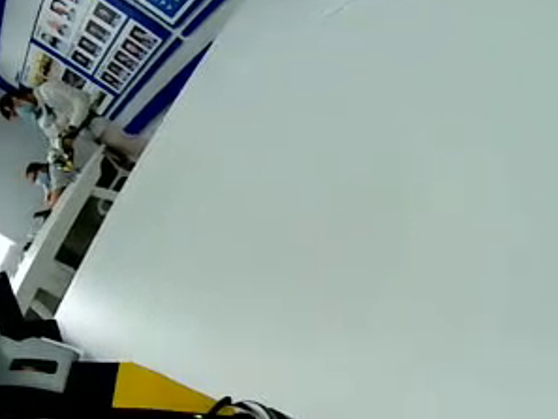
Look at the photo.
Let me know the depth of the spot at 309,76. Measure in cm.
33.4
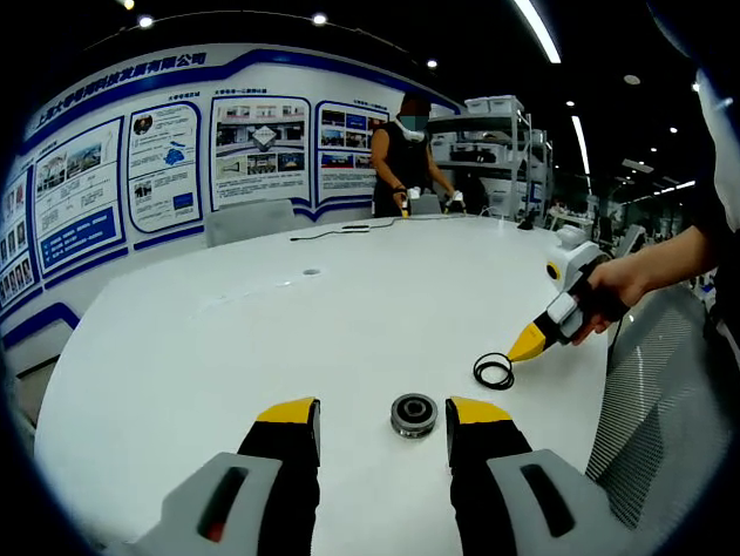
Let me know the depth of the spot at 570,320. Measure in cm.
20.1
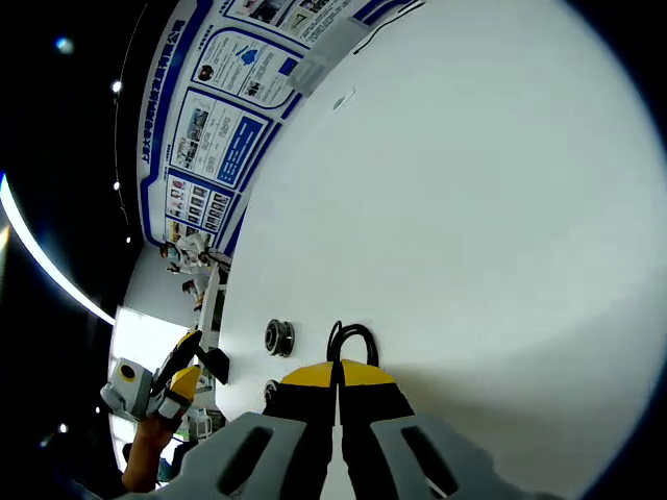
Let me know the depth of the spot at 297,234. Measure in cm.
29.8
